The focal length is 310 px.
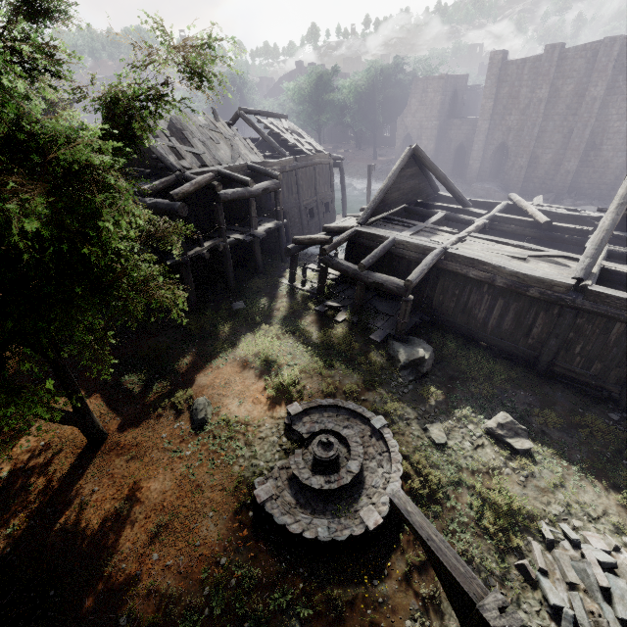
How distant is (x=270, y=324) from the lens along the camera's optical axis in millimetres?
14641

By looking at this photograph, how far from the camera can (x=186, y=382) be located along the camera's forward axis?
11.8 metres

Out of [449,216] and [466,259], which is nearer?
[466,259]

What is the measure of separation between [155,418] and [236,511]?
4.39 meters

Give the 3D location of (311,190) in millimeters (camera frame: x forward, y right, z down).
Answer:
(24641, -193, -9664)

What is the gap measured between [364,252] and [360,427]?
903 cm

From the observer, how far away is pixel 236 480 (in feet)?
28.4

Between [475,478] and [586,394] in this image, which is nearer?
[475,478]

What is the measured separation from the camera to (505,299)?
12.0 metres

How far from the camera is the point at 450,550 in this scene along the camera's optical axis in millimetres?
3428

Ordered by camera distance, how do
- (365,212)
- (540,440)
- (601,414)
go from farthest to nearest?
(365,212) → (601,414) → (540,440)

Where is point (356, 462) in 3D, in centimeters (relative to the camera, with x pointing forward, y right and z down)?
(836, 114, 398)

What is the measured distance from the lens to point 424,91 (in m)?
37.9

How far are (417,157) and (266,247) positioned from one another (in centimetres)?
1084

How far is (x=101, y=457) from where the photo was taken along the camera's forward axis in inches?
370

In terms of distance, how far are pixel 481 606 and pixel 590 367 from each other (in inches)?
444

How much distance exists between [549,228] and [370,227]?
8781mm

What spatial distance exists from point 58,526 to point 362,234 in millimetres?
14799

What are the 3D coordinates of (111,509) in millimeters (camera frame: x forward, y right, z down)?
(8156, -5263, 5110)

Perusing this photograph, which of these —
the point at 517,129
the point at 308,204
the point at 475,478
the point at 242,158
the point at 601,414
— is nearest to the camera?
the point at 475,478

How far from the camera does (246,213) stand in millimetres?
19578

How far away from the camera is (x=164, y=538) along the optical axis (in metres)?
7.61

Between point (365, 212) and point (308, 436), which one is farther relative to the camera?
point (365, 212)
